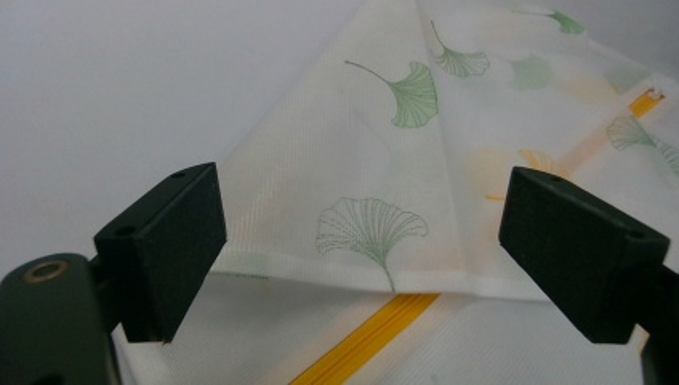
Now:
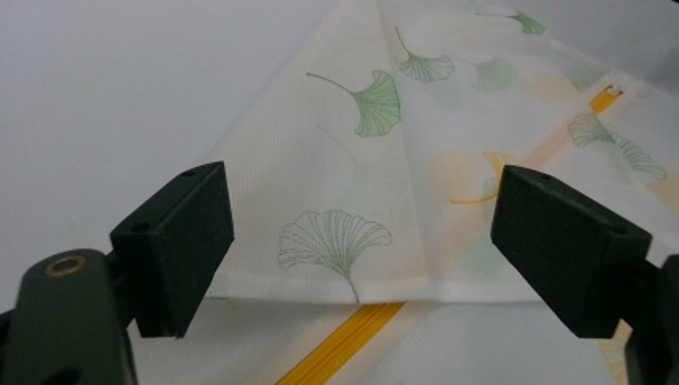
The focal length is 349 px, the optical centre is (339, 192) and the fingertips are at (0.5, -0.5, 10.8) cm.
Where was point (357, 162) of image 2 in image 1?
[394, 152]
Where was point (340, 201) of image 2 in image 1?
[376, 189]
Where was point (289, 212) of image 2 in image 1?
[326, 197]
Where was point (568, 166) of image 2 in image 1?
[606, 168]
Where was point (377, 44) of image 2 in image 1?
[414, 36]
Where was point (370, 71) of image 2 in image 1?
[407, 62]
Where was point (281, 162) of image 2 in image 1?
[318, 148]
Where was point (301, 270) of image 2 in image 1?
[338, 255]
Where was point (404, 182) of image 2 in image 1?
[441, 174]
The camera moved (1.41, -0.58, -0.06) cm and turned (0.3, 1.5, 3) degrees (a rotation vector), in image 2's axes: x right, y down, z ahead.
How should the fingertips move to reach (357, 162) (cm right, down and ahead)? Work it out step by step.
Match in image 1: (394, 152)
Lens distortion: small
Without the rotation = (394, 152) rotated by (-0.3, -1.5, -3) degrees = (383, 151)
Shift in x = 383 - 357 = 26 px
Pixels from centre = 383 - 339 = 44 px
Depth = (focal length * move right - pixels from centre * move ahead) / shift = (349 * 1.41 - 44 * (-0.06)) / 26 = (492.09 - (-2.64)) / 26 = 494.73 / 26 = 19.0 cm
Right of the camera = (x - centre x) * depth / focal length = (357 - 339) * 19.0 / 349 = 1.0 cm
Down from the camera = (y - centre y) * depth / focal length = (162 - 192) * 19.0 / 349 = -1.6 cm
From the fingertips = (right, down, depth) - fingertips = (1.0, -1.6, 19.0) - (0.5, -0.5, 10.8) = (0.5, -1.1, 8.2) cm
If I closed now, would that point be between the fingertips? no
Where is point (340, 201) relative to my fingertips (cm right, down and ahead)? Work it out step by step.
Match in image 1: (376, 189)
Lens distortion: small
Without the rotation = (376, 189) rotated by (-0.3, -1.5, -3) degrees = (367, 189)
Shift in x = 367 - 340 = 27 px
Pixels from centre = 367 - 339 = 28 px
Depth = (focal length * move right - pixels from centre * move ahead) / shift = (349 * 1.41 - 28 * (-0.06)) / 27 = (492.09 - (-1.68)) / 27 = 493.77 / 27 = 18.3 cm
Right of the camera = (x - centre x) * depth / focal length = (340 - 339) * 18.3 / 349 = 0.1 cm
Down from the camera = (y - centre y) * depth / focal length = (201 - 192) * 18.3 / 349 = 0.5 cm
From the fingertips = (right, down, depth) - fingertips = (0.1, 0.5, 18.3) - (0.5, -0.5, 10.8) = (-0.4, 1.0, 7.5) cm
If I closed now, would that point be between the fingertips? no
